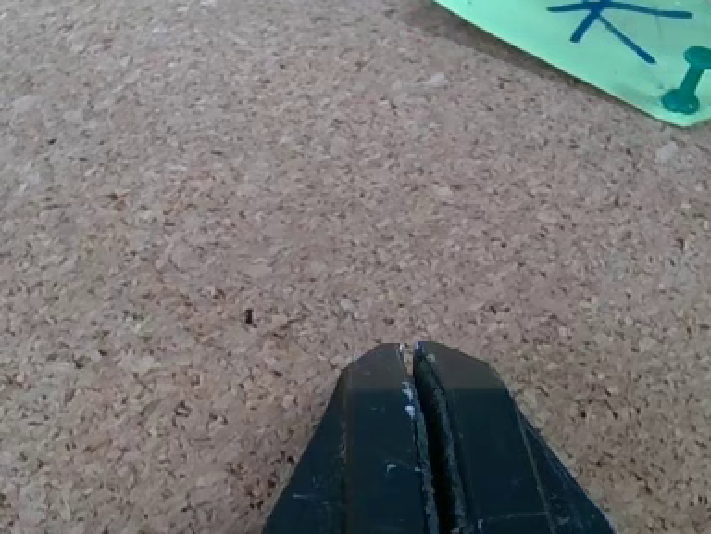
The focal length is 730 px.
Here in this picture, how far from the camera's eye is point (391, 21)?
0.591 feet

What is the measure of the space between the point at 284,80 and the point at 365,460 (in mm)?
108

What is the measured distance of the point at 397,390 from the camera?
8.7cm

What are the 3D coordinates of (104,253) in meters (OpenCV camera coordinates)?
(-0.043, -0.002, 0.125)

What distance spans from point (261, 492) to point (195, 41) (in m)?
0.112

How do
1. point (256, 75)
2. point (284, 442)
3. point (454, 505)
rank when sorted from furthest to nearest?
point (256, 75) > point (284, 442) > point (454, 505)

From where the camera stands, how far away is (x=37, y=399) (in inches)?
4.14

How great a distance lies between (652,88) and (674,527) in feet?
0.336

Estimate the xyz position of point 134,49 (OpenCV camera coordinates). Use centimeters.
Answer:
(-5.1, -4.9, 16.7)

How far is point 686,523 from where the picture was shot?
9.8 centimetres

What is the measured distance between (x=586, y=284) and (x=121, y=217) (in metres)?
0.082

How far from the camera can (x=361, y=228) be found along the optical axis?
0.131 m

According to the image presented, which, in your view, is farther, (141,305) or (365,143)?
(365,143)

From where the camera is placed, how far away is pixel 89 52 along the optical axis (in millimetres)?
165

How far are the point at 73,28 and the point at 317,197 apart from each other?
0.082m

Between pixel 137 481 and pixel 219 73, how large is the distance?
0.315 ft

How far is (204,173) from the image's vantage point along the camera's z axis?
139mm

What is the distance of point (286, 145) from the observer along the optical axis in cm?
14.6

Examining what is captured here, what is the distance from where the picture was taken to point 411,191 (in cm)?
13.8

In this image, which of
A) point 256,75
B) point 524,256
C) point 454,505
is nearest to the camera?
point 454,505

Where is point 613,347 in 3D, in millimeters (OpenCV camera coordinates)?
(41, 13, 117)

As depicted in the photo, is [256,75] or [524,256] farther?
[256,75]

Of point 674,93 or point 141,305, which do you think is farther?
point 674,93
